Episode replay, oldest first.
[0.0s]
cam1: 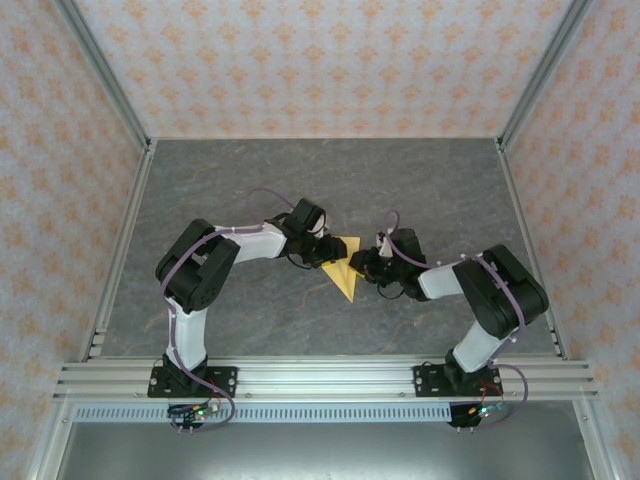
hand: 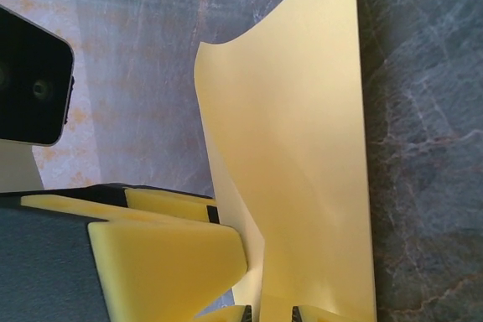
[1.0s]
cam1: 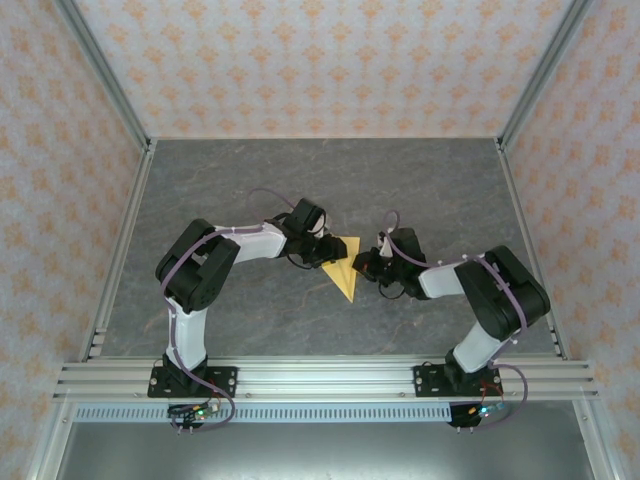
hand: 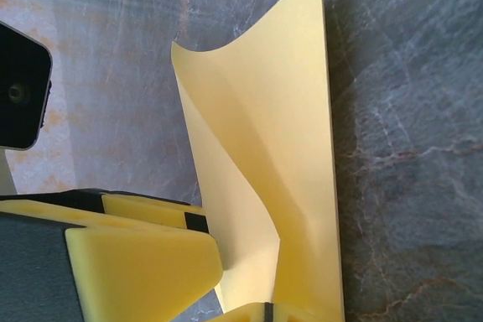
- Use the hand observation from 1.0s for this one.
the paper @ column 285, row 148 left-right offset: 4 millimetres right
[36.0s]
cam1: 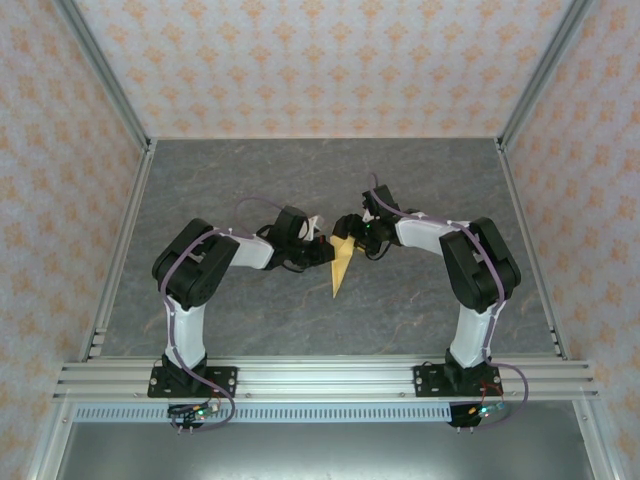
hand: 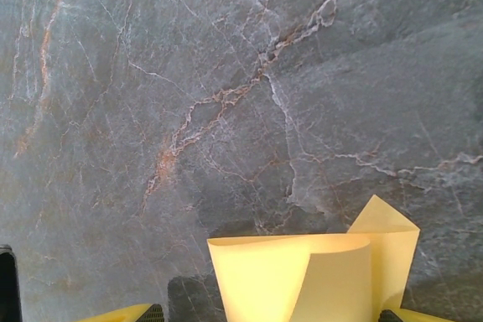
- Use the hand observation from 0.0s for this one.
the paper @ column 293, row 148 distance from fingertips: 51 millimetres
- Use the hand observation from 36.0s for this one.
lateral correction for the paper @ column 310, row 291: right
